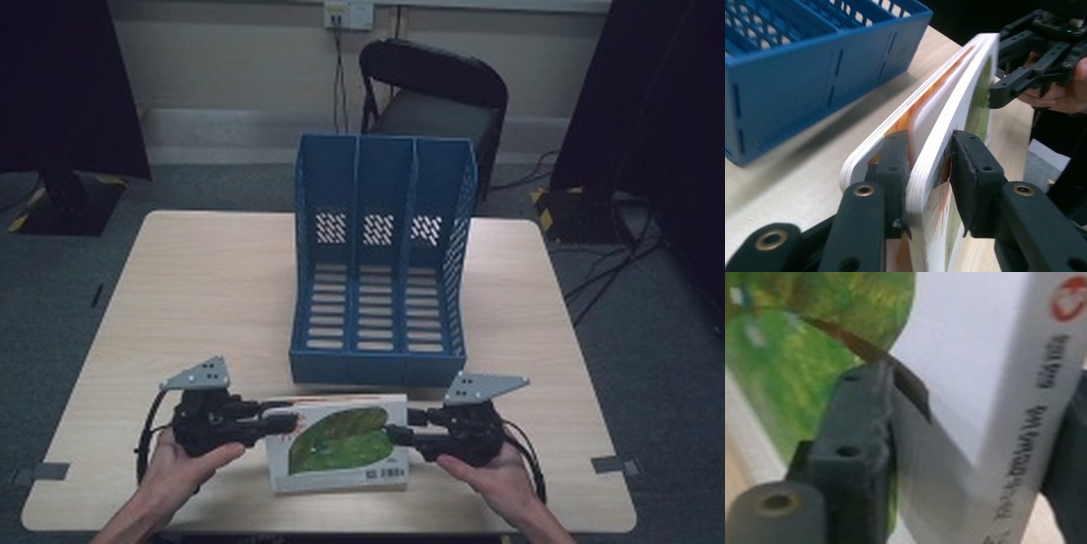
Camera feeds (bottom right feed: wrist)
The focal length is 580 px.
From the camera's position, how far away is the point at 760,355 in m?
0.18

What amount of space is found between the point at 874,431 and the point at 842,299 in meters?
0.05

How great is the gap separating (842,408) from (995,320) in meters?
0.02

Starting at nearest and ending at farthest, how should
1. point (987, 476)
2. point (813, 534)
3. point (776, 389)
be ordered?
point (813, 534)
point (987, 476)
point (776, 389)

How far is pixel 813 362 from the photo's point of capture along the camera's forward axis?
0.15 meters

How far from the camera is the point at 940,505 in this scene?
0.306ft

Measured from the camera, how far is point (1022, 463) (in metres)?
0.09

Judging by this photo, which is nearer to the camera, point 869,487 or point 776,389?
point 869,487

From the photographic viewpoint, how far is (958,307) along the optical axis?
8.0 centimetres

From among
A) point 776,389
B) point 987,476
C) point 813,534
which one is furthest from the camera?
point 776,389

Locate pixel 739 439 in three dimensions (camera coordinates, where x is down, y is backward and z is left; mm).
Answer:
(12, -225, 65)

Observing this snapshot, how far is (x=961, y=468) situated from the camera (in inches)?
3.40

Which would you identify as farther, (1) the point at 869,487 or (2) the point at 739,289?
(2) the point at 739,289

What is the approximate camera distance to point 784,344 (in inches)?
6.45

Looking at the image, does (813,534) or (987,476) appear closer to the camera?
(813,534)

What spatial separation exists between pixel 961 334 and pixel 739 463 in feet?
0.55

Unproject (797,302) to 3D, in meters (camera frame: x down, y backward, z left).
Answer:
(-0.028, -0.150, 0.028)

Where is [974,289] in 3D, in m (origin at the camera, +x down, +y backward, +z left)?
(-0.016, -0.076, -0.009)

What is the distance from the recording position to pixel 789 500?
64mm

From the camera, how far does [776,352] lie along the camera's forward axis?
0.17m

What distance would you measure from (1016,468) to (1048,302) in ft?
0.09
